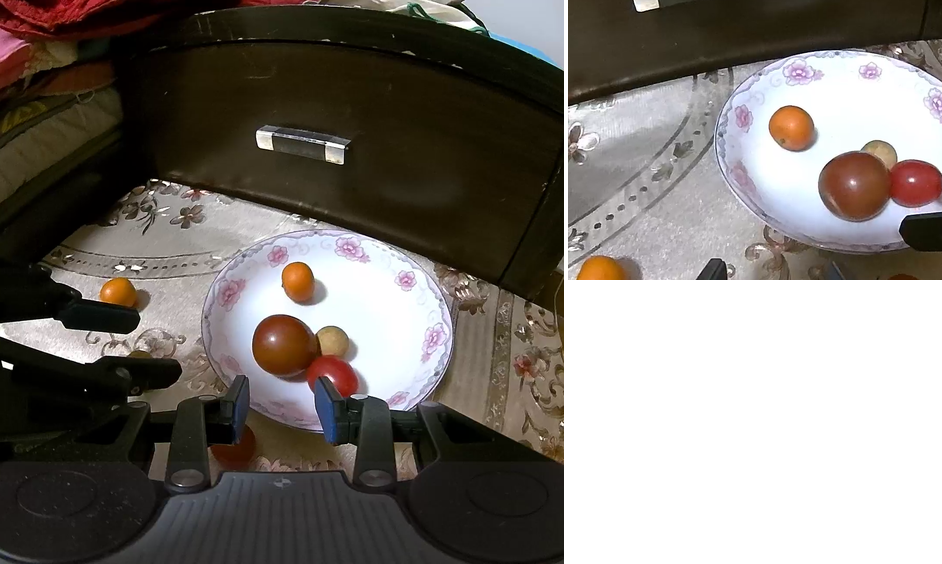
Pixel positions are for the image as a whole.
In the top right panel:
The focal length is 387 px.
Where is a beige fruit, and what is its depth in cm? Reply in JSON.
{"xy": [878, 152], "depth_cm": 23.6}
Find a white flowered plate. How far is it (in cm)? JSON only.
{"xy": [877, 69], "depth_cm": 29.7}
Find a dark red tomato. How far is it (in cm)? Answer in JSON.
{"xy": [855, 186], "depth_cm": 20.8}
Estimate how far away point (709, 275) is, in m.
0.126
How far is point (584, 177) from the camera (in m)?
0.266
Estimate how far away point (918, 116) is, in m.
0.281
